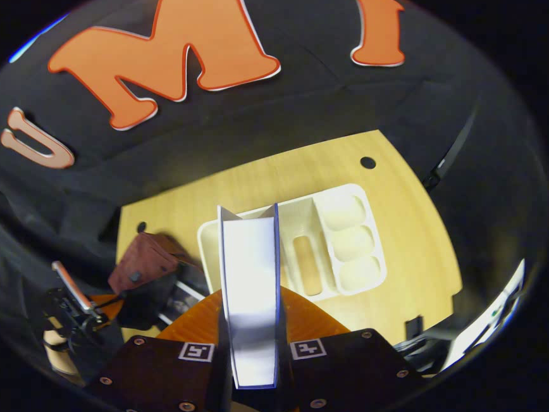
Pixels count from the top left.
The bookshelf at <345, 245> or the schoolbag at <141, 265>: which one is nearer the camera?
The bookshelf
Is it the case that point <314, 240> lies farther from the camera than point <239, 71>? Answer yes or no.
Yes
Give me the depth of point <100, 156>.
35.7 centimetres
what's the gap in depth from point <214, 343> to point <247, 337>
2.7 centimetres
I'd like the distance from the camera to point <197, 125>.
39.0 centimetres
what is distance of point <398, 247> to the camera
47.3 centimetres
